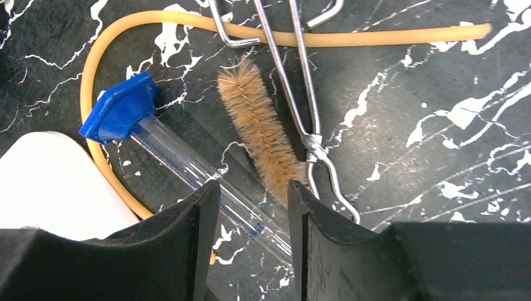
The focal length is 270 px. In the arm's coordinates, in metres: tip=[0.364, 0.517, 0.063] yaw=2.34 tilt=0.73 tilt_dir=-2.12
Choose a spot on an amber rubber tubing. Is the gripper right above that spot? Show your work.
Amber rubber tubing: pixel (476, 31)
Where the gripper would land: (265, 170)
Error right in the image: about 0.119 m
Error up in the image: about 0.084 m
Image right, in the arm's axes = (cos(yaw), sin(yaw)) = (cos(2.34), sin(2.34)) = (-0.696, 0.718)
Image up, in the arm's axes = (-sin(yaw), cos(yaw)) = (-0.718, -0.696)
Move = error right * image right + error up * image up = 0.119 * (-0.696, 0.718) + 0.084 * (-0.718, -0.696) = (-0.143, 0.027) m
Target = tip + move = (0.364, 0.517) + (-0.143, 0.027) = (0.221, 0.544) m
Length of the move = sqrt((-0.143)^2 + 0.027^2) = 0.146 m
Lined up (within 0.02 m)? 0.146 >= 0.02, so no
